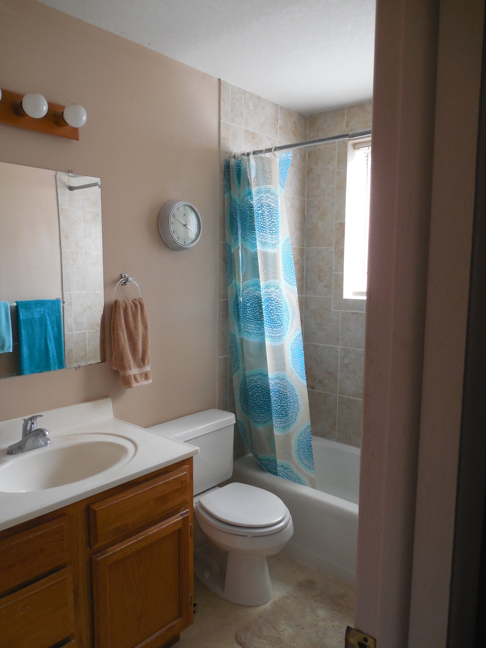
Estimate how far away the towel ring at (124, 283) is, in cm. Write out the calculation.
Opposite edges: (114, 292), (141, 292)
Actual span ≈ 12.1 cm
Span in pixels = 141 − 114 = 27 px
Focal length ≈ 470 px
Distance = focal length × actual span ÷ span in pixels = 470 × 12.1 ÷ 27 = 210.6 cm
